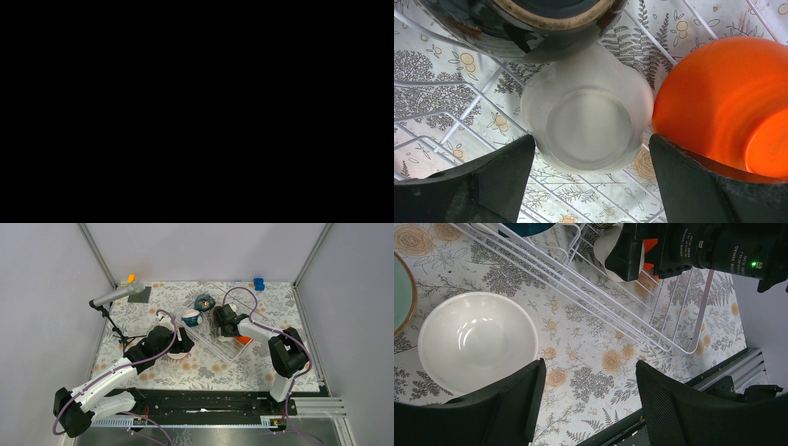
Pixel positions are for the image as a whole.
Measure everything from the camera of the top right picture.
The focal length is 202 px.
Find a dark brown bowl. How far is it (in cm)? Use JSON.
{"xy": [533, 23], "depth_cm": 6.8}
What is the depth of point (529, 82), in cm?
14.5
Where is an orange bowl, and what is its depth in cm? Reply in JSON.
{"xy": [719, 102], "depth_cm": 11.3}
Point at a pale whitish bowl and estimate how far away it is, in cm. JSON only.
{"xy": [589, 125], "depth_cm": 12.0}
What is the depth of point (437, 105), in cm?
18.4
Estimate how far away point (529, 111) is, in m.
0.134
